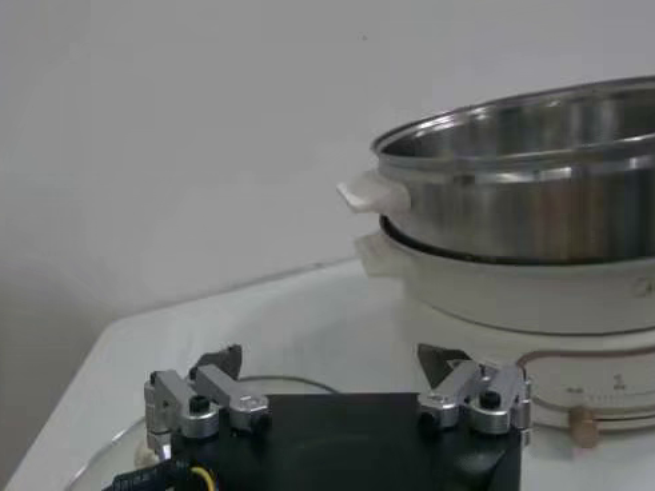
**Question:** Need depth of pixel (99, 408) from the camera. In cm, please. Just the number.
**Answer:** 47.4

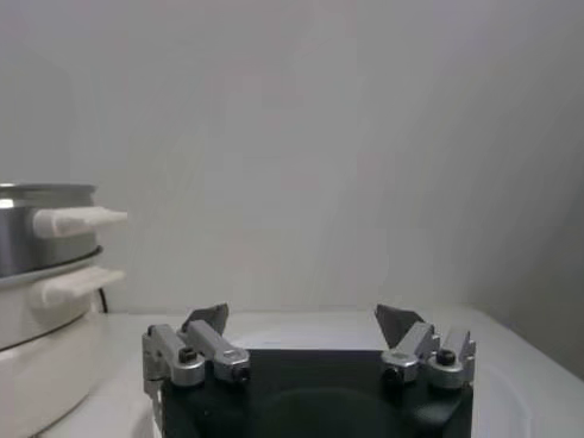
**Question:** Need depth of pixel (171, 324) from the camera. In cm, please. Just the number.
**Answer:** 62.4

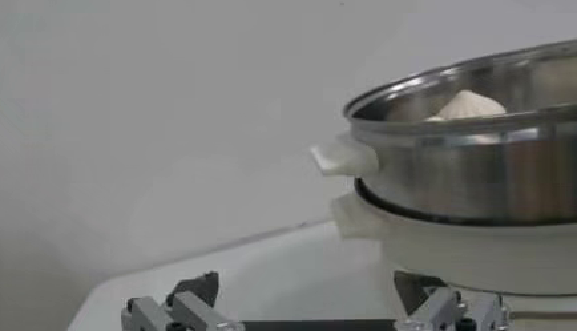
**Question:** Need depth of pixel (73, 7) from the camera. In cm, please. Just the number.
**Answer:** 60.7

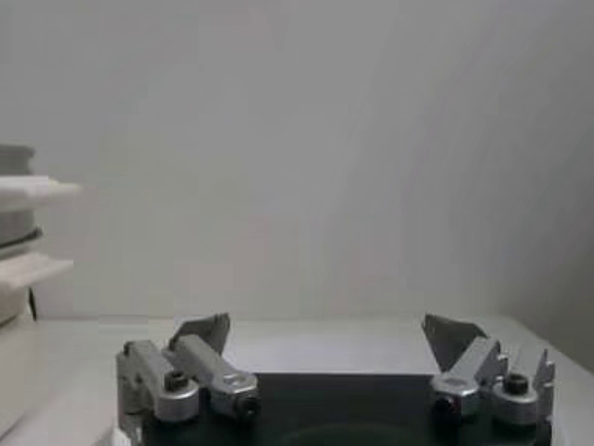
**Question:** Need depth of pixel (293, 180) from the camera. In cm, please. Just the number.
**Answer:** 69.7

